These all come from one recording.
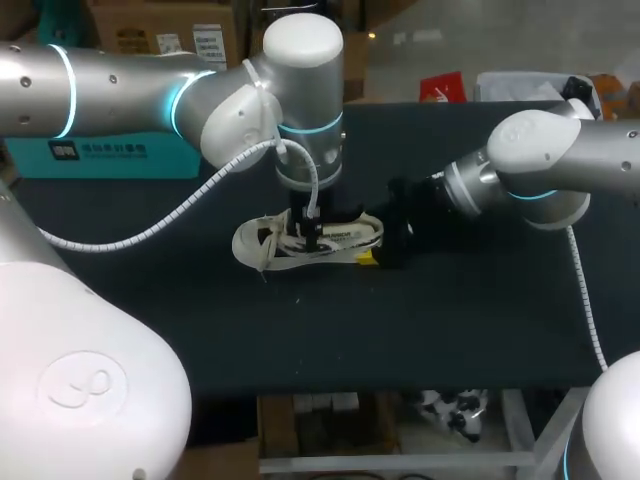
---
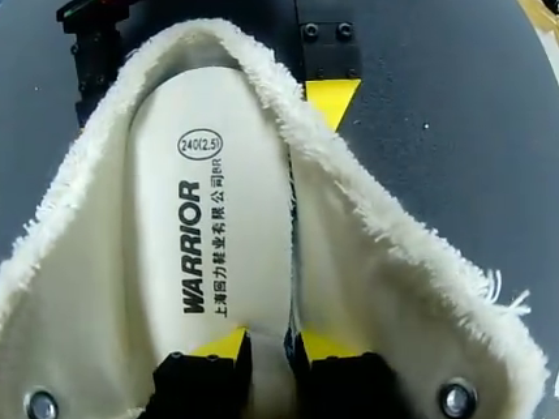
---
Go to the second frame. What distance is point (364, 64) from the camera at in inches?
4.9 in
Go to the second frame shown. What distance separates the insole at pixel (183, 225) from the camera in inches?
3.7 in
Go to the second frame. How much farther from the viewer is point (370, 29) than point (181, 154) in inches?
1.2 in
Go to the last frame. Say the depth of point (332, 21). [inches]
3.2 in
